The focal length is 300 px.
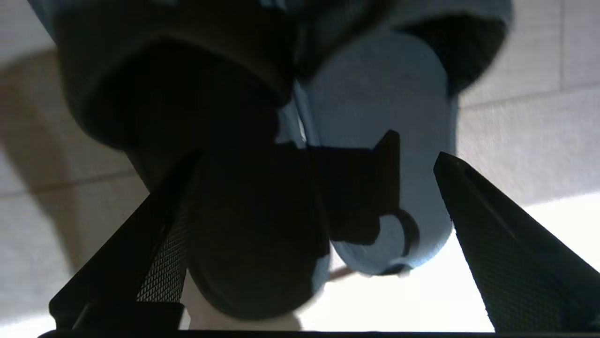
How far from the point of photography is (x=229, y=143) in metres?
0.152

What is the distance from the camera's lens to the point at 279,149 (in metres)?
0.154

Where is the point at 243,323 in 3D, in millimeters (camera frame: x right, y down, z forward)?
(-35, 95, 185)

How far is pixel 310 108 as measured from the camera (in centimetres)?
15.4

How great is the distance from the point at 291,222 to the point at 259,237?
0.063ft

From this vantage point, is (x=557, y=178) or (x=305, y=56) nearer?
(x=305, y=56)

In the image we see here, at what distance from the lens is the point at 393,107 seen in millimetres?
156

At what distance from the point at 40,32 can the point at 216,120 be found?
0.088 metres

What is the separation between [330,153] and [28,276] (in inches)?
6.90

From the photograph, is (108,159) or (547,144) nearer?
(108,159)

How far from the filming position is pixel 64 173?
153 mm

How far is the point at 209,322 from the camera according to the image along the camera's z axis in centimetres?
18.3

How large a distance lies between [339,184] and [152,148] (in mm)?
98

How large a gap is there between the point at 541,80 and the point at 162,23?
0.670 ft

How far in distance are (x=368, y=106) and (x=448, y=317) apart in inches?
6.12

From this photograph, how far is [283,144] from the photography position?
0.507 ft

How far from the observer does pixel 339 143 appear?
16.0cm

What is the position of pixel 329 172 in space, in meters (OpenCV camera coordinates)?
(0.016, 0.002, 0.163)

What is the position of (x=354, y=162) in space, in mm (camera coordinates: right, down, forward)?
(29, -4, 162)

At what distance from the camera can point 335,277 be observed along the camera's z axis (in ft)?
0.610
